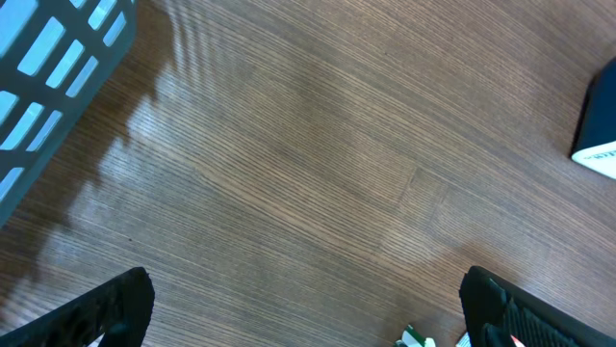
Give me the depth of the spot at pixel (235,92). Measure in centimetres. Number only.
24.7
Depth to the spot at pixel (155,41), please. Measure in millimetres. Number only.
236
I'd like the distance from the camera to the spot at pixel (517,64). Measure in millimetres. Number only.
310
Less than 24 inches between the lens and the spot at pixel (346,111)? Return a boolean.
true
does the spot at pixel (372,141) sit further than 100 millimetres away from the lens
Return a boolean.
true
